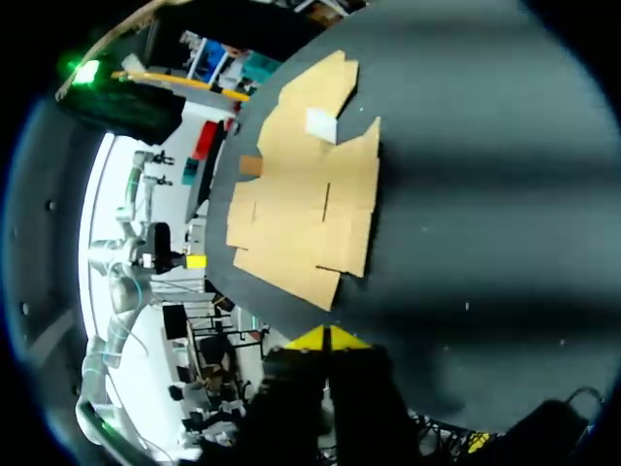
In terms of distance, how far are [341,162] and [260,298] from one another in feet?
0.787

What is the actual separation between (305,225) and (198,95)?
3750 millimetres

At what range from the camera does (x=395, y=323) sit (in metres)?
0.149

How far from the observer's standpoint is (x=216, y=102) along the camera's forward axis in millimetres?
2396

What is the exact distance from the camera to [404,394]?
0.428ft

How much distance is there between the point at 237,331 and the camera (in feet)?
5.388

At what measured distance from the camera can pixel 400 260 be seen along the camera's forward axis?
15.2cm

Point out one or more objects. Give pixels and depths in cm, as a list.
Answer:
- box (306,209): 24.3 cm

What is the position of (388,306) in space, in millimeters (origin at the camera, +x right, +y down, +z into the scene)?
(52, 47, 155)

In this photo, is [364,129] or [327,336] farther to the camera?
[364,129]

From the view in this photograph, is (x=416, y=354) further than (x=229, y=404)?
No

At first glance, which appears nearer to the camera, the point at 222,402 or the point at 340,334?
the point at 340,334

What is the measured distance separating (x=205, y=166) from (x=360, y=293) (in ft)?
4.726

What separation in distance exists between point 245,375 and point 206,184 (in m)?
2.452

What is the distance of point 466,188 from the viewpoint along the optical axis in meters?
0.116

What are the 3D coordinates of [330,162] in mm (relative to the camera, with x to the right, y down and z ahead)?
(7, -99, 219)

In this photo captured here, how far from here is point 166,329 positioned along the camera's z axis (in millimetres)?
1418

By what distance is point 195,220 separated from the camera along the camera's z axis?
239.9cm
